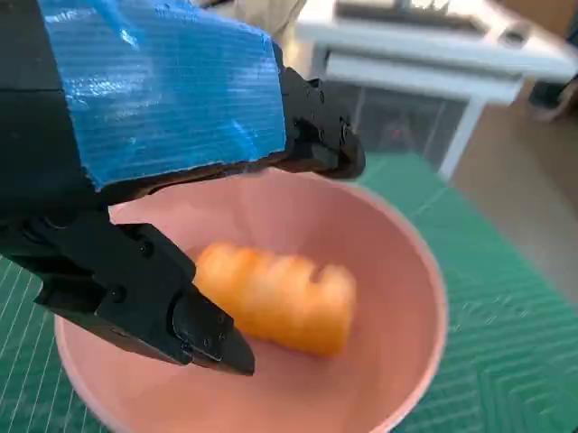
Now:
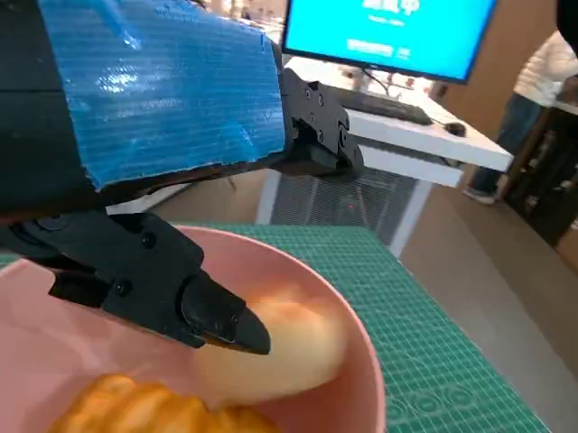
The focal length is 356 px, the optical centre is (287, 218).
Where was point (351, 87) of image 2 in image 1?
[391, 3]
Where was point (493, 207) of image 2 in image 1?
[554, 125]
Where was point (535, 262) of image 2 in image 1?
out of view
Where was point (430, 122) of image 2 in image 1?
[485, 29]
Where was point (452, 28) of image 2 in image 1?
out of view
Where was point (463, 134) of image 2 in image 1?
[524, 41]
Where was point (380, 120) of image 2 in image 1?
[425, 37]
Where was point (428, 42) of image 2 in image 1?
out of view
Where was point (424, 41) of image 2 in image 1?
out of view
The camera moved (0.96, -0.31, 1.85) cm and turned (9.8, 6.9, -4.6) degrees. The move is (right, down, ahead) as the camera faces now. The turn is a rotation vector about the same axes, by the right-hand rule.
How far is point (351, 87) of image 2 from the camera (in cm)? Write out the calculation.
Same point in image 1: (391, 3)
Lens distortion: small
Without the rotation = (391, 3) rotated by (-9.8, -6.9, 4.6) degrees = (352, 90)
Disparity in y = 90 - 87 = 3 px, too small to triangulate
Estimated depth ≈ 124.1 cm
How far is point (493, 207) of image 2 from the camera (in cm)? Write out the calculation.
Same point in image 1: (554, 125)
Lens distortion: small
Without the rotation = (554, 125) rotated by (-9.8, -6.9, 4.6) degrees = (491, 210)
Disparity in y = 210 - 207 = 3 px, too small to triangulate
Estimated depth ≈ 282.1 cm
